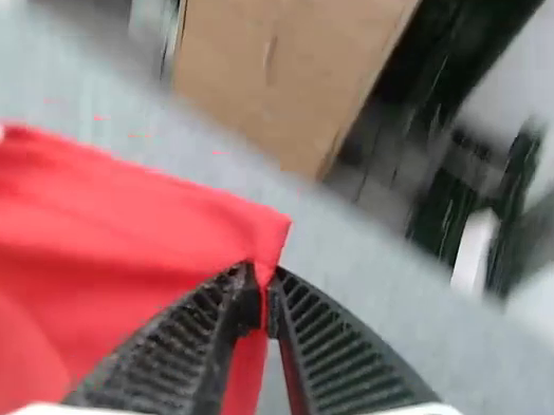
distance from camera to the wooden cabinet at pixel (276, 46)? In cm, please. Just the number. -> 106.5
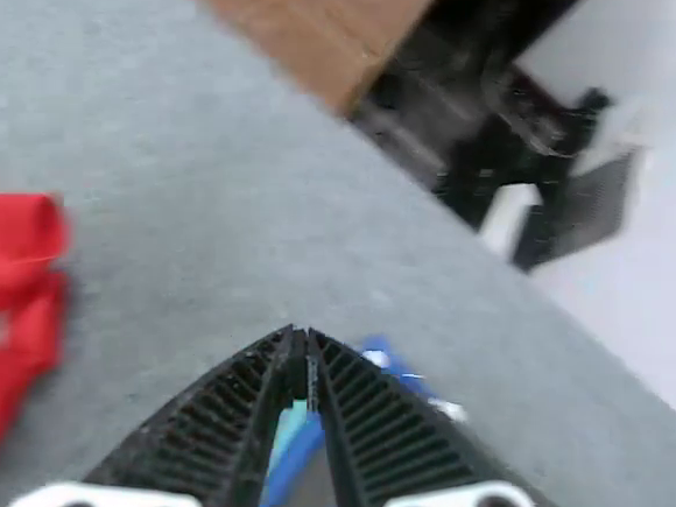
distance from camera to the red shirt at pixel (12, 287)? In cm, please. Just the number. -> 28.7
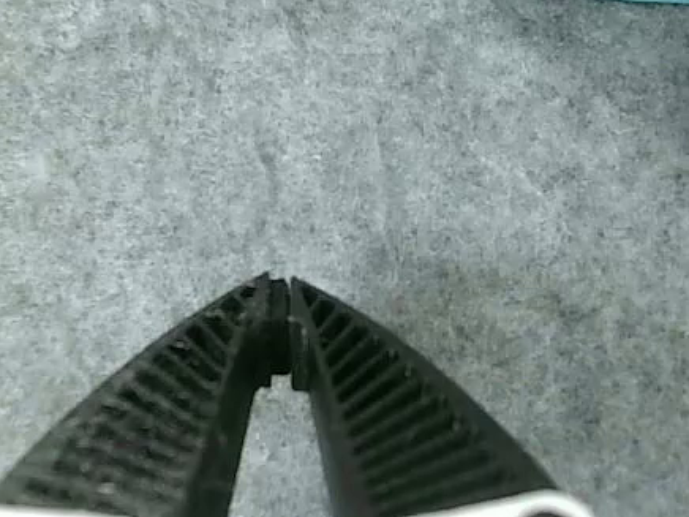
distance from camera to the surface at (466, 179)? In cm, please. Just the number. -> 15.5
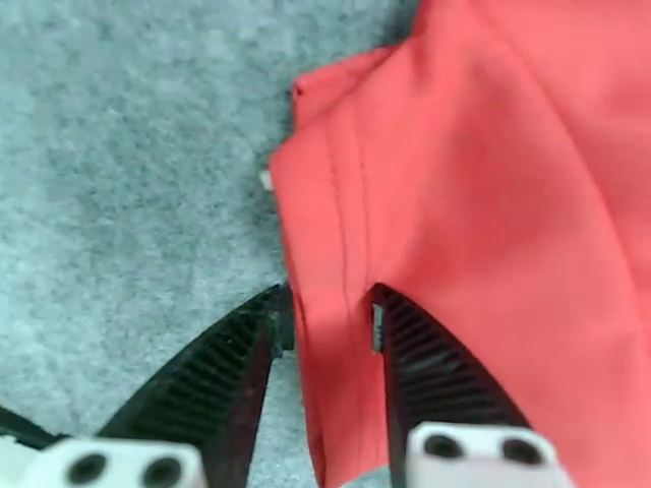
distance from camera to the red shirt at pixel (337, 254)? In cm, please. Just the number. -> 10.9
